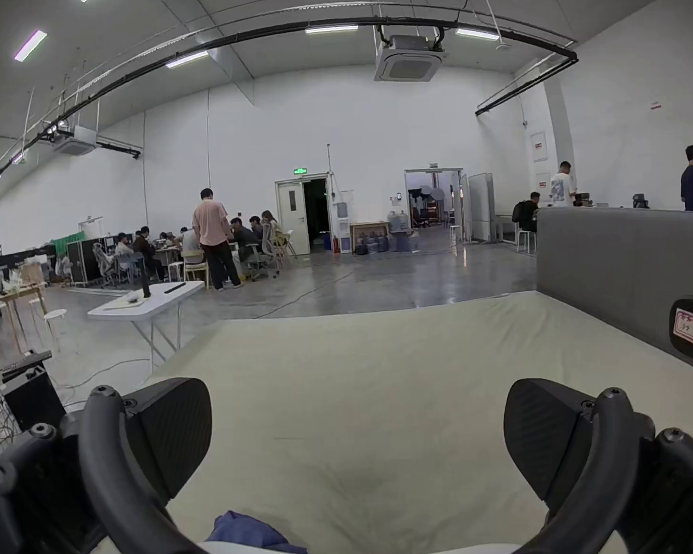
<question>From where this photo was taken, how far away is the point at (334,398)? Answer in meters. Use a full sentence.</question>
<answer>The point at (334,398) appears at a camera distance of 0.79 metres.</answer>
<question>What's the 3D distance the point at (470,109) to the point at (260,194)? Answer in meters. Use a full sentence.</question>
<answer>From the point at (470,109) to the point at (260,194) it is 6.48 metres.</answer>
<question>Of the point at (200,243) and the point at (260,194), which one is farther from the camera? Use a full sentence.</question>
<answer>Between the point at (260,194) and the point at (200,243), the greater distance from the camera belongs to the point at (260,194).</answer>
<question>From this vantage point, how far off is the point at (382,137)? Answer in meters. Use a full sentence.</question>
<answer>The depth of the point at (382,137) is 6.49 metres.</answer>
